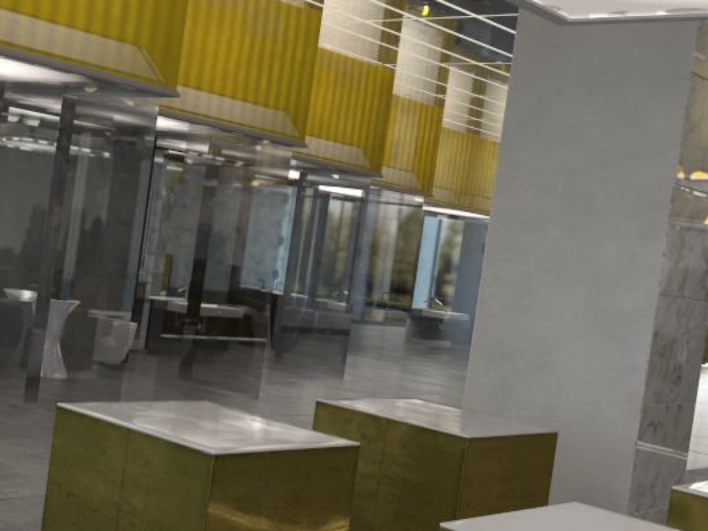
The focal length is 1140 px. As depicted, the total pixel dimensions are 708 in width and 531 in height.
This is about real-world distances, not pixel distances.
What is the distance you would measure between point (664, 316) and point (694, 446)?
10.1m

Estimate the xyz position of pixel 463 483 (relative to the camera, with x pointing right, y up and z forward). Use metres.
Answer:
(0.73, -1.60, 9.16)

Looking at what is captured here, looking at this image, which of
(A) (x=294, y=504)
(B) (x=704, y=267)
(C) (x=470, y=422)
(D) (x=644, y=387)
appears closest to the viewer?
(A) (x=294, y=504)

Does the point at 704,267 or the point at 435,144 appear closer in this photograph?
the point at 704,267

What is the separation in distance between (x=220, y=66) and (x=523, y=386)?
20.5 ft

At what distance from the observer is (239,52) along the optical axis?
53.3 ft

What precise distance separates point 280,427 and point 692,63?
19.1ft

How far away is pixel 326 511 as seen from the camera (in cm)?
764

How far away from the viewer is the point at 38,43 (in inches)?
433

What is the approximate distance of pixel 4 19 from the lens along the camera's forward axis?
1058cm

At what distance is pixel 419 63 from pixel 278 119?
17.6ft

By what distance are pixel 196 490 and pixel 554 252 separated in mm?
6351

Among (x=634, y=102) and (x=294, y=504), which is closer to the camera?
(x=294, y=504)

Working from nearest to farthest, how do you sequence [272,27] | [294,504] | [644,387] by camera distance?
[294,504], [644,387], [272,27]

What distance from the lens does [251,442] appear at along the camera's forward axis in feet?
23.4

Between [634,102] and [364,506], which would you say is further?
[634,102]

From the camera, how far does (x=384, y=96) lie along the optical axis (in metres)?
22.6

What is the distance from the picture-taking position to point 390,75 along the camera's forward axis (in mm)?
22654

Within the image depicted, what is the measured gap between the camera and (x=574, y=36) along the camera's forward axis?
12255 millimetres

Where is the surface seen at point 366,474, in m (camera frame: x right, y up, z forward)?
(0.06, -1.64, 9.54)

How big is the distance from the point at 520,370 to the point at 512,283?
0.85m

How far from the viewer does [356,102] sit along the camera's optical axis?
2183 centimetres

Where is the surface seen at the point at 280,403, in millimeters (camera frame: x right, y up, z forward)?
(-1092, -2076, 17799)
